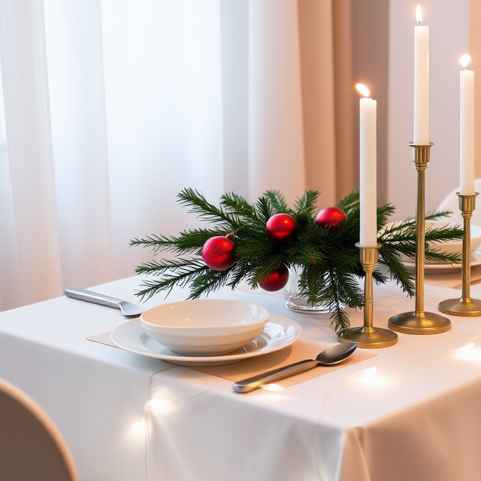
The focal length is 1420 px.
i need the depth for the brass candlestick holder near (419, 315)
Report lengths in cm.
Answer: Its depth is about 209.6 cm.
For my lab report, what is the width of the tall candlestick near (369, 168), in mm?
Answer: Somewhere near 18 mm.
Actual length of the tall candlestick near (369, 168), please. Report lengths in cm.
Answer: Somewhere around 21.9 cm.
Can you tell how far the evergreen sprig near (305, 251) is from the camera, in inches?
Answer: About 81.8 in.
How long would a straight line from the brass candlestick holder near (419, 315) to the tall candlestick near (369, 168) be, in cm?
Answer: Around 27.1 cm, point to point.
